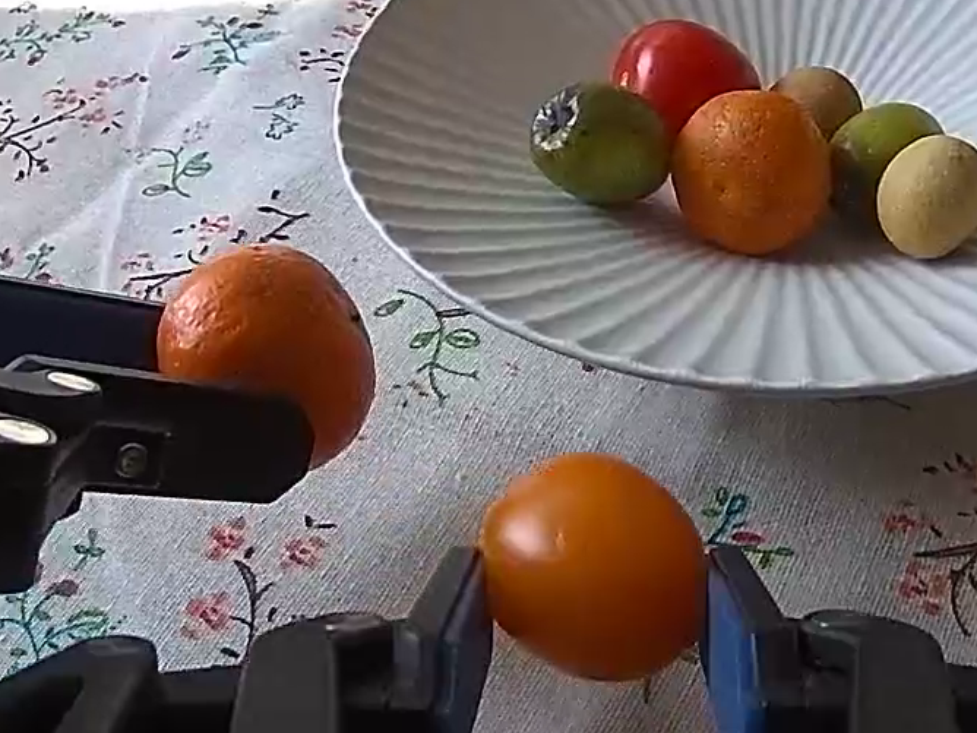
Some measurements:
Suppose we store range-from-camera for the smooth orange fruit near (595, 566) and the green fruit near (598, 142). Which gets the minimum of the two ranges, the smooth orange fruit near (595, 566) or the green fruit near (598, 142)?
The smooth orange fruit.
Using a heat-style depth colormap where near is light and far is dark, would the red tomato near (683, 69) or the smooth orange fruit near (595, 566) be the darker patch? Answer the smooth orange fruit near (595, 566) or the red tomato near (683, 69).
The red tomato.
